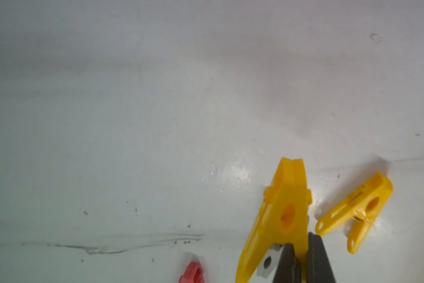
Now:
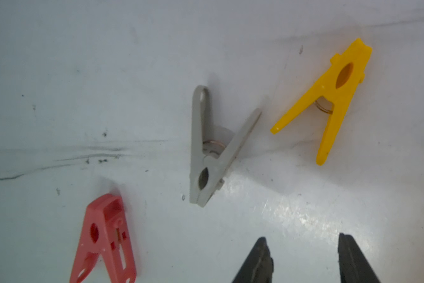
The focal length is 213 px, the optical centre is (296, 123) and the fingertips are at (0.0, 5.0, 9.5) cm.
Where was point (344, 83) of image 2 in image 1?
[372, 210]
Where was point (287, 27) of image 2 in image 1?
[329, 161]
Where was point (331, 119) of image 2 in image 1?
[361, 229]
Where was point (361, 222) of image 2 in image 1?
[377, 278]
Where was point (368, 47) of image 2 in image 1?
[390, 183]
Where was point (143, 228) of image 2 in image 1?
[216, 282]
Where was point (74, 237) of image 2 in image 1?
out of view
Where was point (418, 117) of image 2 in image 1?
[423, 217]
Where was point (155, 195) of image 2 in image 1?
[225, 263]
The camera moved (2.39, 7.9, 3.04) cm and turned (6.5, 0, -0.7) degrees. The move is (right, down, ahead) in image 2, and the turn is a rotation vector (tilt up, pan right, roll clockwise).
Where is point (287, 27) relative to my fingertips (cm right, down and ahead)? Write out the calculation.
Same point in image 1: (329, 161)
Lens distortion: small
Corrected for the turn = (329, 161) rotated by (-6.5, 0, 0.7) degrees = (329, 187)
Parallax in y = 187 - 27 = 160 px
Pixels from centre = 187 - 123 = 64 px
Depth = (focal length * move down - pixels from centre * move ahead) / parallax = (213 * 7.9 - 64 * 3.04) / 160 = (1682.7 - 194.56) / 160 = 1488.14 / 160 = 9.3 cm
Right of the camera ≈ -0.4 cm
Down from the camera ≈ -3.9 cm
From the fingertips = (right, down, depth) - fingertips = (-0.4, -3.9, 9.3) - (0.0, 5.0, 9.5) = (-0.4, -8.9, -0.2) cm
Between the fingers? no
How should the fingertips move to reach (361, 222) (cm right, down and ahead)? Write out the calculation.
Same point in image 1: (377, 278)
Lens distortion: small, but non-square pixels can throw off triangulation
Depth ≈ 12.1 cm
Right of the camera ≈ 3.7 cm
Down from the camera ≈ 5.3 cm
From the fingertips = (right, down, depth) - fingertips = (3.7, 5.3, 12.1) - (0.0, 5.0, 9.5) = (3.7, 0.3, 2.6) cm
Between the fingers? no
